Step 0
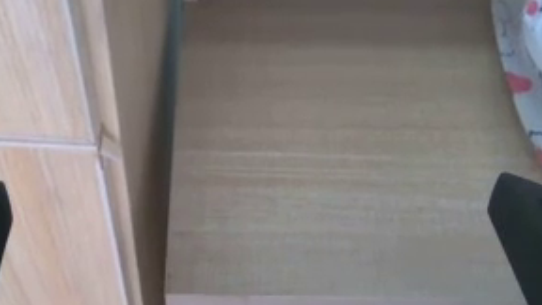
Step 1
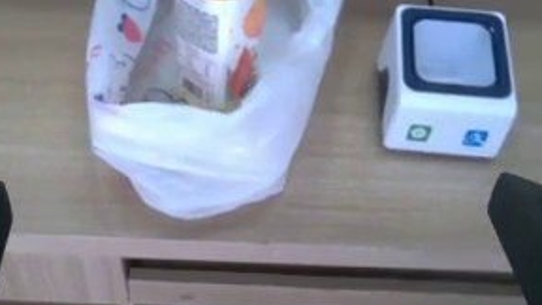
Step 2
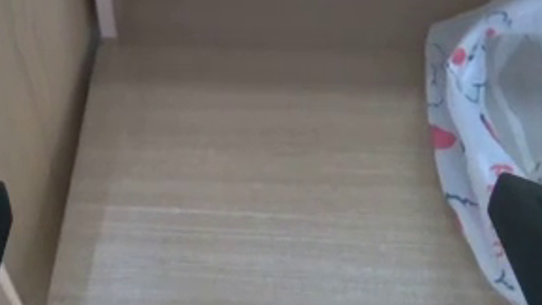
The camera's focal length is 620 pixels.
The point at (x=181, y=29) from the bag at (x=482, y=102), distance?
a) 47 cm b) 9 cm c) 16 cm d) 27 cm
d

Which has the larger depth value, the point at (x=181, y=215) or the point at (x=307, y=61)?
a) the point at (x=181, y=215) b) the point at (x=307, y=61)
b

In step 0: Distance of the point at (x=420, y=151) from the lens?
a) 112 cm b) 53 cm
b

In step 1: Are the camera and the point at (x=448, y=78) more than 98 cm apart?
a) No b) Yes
a

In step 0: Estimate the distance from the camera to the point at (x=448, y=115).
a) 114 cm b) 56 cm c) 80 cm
b

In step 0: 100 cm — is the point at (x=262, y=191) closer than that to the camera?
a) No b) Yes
b

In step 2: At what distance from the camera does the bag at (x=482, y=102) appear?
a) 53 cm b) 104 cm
a

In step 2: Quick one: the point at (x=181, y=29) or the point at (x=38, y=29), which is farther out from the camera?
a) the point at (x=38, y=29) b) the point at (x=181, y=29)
b

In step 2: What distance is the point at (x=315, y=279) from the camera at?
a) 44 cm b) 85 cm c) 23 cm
a

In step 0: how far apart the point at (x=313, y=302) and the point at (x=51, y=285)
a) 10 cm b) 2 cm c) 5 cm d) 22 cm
d

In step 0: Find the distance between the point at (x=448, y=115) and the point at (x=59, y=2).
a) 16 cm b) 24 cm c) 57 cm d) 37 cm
d

